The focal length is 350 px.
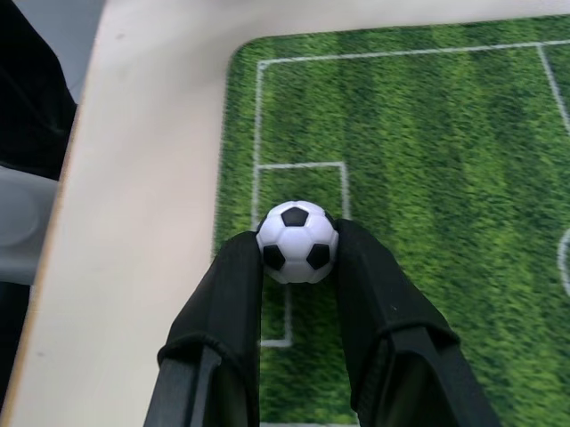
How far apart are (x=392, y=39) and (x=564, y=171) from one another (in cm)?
7.4

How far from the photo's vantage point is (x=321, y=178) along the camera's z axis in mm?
114

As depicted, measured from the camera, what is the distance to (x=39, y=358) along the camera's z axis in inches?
4.05

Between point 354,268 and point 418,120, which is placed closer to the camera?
point 354,268

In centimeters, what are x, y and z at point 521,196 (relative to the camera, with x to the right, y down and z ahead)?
(7.3, -0.5, 10.6)

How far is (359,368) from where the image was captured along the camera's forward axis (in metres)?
0.067

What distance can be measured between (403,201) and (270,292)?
0.163 ft

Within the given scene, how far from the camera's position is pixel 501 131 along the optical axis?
115mm

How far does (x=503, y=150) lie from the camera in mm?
112

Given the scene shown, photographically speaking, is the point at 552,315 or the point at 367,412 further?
the point at 552,315

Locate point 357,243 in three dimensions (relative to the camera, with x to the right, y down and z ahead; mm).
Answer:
(18, 7, 80)

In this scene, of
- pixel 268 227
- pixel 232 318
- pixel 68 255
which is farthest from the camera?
pixel 68 255

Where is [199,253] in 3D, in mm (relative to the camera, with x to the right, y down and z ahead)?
(-25, 13, 108)

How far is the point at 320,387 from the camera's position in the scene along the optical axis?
0.295ft

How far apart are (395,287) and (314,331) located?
1.45 inches

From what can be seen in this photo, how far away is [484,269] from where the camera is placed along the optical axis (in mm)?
99

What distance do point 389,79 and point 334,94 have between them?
0.82 inches

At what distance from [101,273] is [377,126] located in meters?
0.102

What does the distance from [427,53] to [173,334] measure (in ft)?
0.420

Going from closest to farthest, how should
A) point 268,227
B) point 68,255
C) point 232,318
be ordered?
point 232,318 → point 268,227 → point 68,255

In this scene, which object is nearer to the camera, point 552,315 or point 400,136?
point 552,315

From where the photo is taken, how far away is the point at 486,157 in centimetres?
11.2

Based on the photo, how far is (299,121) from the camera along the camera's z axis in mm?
122
